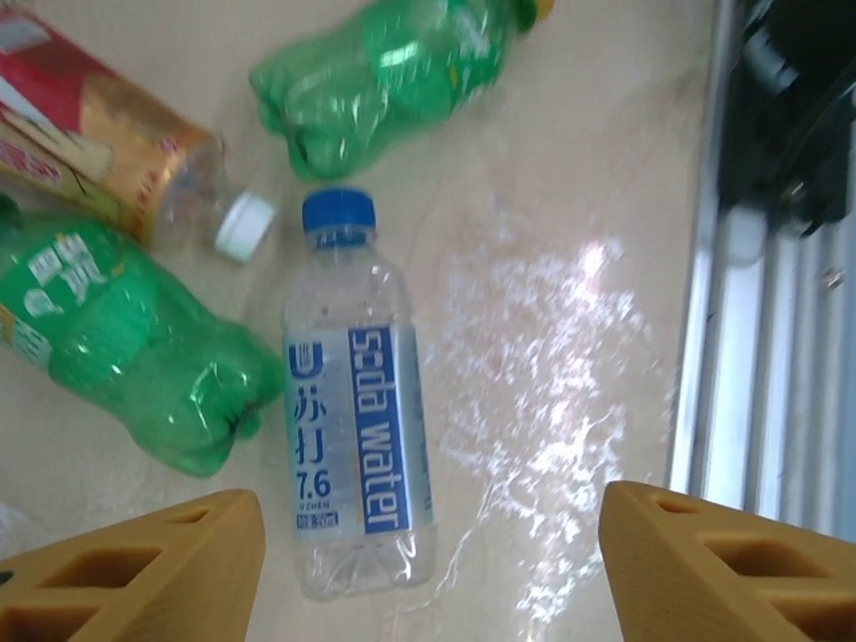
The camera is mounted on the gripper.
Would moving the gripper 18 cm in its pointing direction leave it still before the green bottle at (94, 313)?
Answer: No
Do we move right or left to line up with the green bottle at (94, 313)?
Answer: Left
